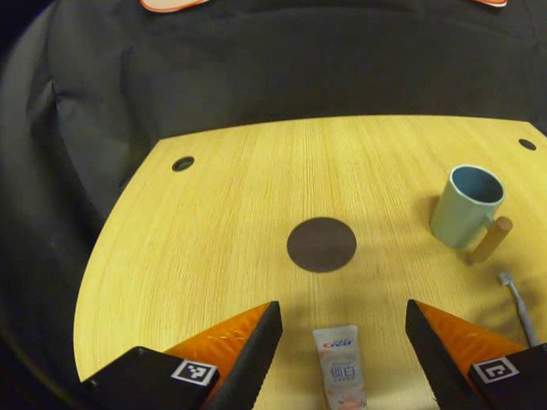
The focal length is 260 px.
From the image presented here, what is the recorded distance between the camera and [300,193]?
1.330ft

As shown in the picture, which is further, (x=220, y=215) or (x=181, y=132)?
(x=181, y=132)

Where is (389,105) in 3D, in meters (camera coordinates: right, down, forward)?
(0.249, -0.258, 0.488)

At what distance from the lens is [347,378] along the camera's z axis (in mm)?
195

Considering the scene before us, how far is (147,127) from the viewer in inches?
23.79

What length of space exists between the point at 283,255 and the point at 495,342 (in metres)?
0.279

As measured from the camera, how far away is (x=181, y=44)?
0.411m

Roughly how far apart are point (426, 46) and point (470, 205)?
40.2 cm

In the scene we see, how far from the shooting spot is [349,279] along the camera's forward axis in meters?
0.287

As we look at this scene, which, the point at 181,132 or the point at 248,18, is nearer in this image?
the point at 248,18

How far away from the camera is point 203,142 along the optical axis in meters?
0.578

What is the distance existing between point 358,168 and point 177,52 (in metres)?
0.476

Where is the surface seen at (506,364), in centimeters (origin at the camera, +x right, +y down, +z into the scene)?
(7.6, 6.9, 4.3)

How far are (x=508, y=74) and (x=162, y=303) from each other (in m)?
0.850

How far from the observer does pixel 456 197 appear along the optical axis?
0.218m

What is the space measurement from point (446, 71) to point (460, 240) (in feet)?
1.392

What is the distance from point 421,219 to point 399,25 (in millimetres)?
415

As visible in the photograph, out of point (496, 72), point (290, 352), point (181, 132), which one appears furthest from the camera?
point (181, 132)

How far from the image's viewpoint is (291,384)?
0.207 meters

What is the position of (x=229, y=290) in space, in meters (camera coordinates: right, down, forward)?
(-0.061, 0.122, 0.307)

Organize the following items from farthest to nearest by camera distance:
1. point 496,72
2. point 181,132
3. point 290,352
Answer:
point 181,132 > point 496,72 > point 290,352

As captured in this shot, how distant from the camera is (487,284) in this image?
22.1 cm

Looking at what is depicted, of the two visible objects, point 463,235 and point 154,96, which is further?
point 154,96
